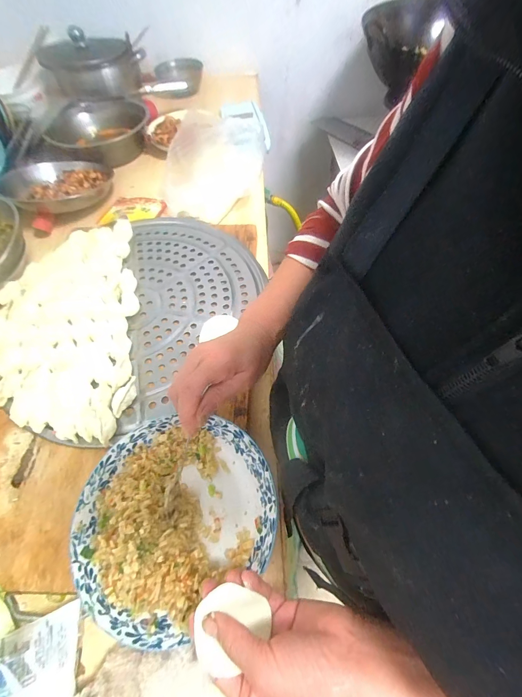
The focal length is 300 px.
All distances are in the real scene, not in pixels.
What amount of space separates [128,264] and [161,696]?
55.2 centimetres

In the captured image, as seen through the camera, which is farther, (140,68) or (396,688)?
(140,68)

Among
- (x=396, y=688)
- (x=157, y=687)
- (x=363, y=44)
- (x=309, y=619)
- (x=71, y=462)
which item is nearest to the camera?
(x=396, y=688)

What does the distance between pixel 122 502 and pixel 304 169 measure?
1.43 m

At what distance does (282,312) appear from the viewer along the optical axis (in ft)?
1.06

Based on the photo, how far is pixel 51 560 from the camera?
326 millimetres

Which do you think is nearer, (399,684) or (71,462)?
(399,684)

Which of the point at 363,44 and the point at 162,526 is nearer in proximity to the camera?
the point at 162,526

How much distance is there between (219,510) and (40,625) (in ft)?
0.59

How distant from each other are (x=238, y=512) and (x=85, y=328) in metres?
0.34

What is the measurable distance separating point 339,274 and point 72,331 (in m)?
0.42

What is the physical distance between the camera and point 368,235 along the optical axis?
0.18 meters

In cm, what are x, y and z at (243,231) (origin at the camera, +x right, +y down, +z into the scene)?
(-3.2, -22.1, 57.3)

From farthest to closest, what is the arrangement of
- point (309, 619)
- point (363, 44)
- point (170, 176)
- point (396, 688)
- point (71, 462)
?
1. point (363, 44)
2. point (170, 176)
3. point (71, 462)
4. point (309, 619)
5. point (396, 688)

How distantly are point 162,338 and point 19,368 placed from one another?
194 millimetres

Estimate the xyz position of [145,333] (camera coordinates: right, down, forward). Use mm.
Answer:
(-176, -23, 466)

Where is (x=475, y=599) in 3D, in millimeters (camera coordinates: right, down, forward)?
(94, 110, 130)

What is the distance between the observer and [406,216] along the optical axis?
162 mm

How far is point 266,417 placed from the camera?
16.35 inches

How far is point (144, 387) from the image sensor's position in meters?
0.42

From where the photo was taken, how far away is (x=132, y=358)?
44.9 cm

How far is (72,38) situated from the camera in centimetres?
94.5

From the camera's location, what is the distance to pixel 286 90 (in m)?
1.04
